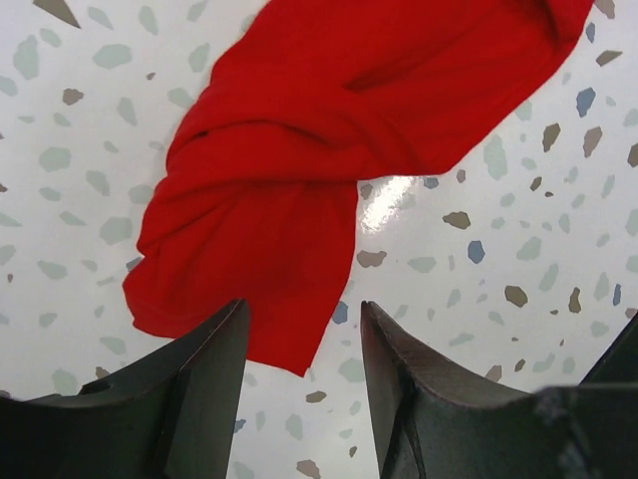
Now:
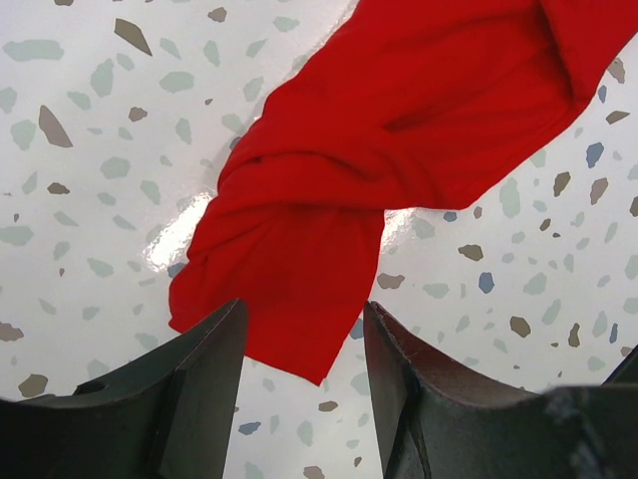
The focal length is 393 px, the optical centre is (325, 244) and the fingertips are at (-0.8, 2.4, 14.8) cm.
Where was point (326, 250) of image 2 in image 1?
[296, 229]
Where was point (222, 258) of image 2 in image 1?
[176, 248]
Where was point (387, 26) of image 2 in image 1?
out of view
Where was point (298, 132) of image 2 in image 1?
[246, 98]
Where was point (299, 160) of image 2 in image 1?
[249, 130]
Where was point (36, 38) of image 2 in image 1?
out of view
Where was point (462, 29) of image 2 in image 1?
out of view
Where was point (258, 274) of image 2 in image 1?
[221, 263]
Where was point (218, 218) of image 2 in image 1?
[165, 204]
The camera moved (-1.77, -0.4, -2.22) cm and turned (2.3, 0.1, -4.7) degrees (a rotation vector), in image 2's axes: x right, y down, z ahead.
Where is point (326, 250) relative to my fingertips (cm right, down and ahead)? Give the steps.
In image 1: (296, 229)
Lens distortion: small
Corrected for the turn = (296, 229) rotated by (-2.3, -0.1, 4.7) degrees = (296, 242)
Shift in x = 296 − 326 = -30 px
Pixels from centre = 296 − 325 = -29 px
Depth = (focal length × move right − pixels from centre × move ahead) ÷ shift = (393 × (-1.77) − (-29) × (-2.22)) ÷ (-30) = (-695.61 − 64.38) ÷ (-30) = -759.99 ÷ (-30) = 25.3 cm
Right of the camera = (x − centre x) × depth ÷ focal length = (326 − 325) × 25.3 ÷ 393 = 0.1 cm
Down from the camera = (y − centre y) × depth ÷ focal length = (250 − 244) × 25.3 ÷ 393 = 0.4 cm
From the fingertips = (right, down, depth) − fingertips = (0.1, 0.4, 25.3) − (-0.8, 2.4, 14.8) = (0.9, -2.0, 10.5) cm
Is that point where the fingertips would close? no
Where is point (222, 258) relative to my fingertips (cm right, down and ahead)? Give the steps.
In image 1: (176, 248)
Lens distortion: small
Corrected for the turn = (176, 248) rotated by (-2.3, -0.1, 4.7) degrees = (175, 252)
Shift in x = 175 − 222 = -47 px
Pixels from centre = 175 − 325 = -150 px
Depth = (focal length × move right − pixels from centre × move ahead) ÷ shift = (393 × (-1.77) − (-150) × (-2.22)) ÷ (-47) = (-695.61 − 333) ÷ (-47) = -1028.61 ÷ (-47) = 21.9 cm
Right of the camera = (x − centre x) × depth ÷ focal length = (222 − 325) × 21.9 ÷ 393 = -5.7 cm
Down from the camera = (y − centre y) × depth ÷ focal length = (258 − 244) × 21.9 ÷ 393 = 0.8 cm
From the fingertips = (right, down, depth) − fingertips = (-5.7, 0.8, 21.9) − (-0.8, 2.4, 14.8) = (-4.9, -1.6, 7.1) cm
Is that point where the fingertips would close? no
